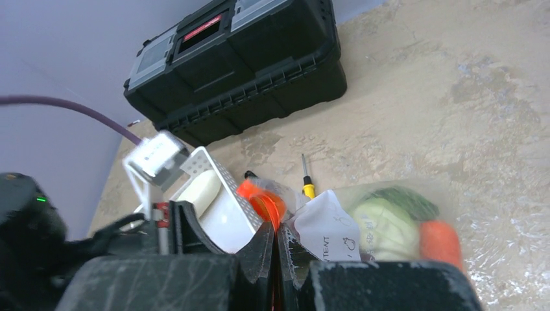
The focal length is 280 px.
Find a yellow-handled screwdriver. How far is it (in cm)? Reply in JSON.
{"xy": [308, 188], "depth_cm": 45.7}
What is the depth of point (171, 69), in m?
0.486
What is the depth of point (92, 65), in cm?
76.9
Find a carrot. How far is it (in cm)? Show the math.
Position in the image: (440, 243)
Opposite edges: (420, 246), (459, 245)
Apparent span = √((459 − 420)² + (246 − 245)²) = 39 px
Physical span ≈ 4.4 cm
Distance = focal length × physical span ÷ apparent span = 280 × 4.4 ÷ 39 = 31.6 cm
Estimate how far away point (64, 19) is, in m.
0.655
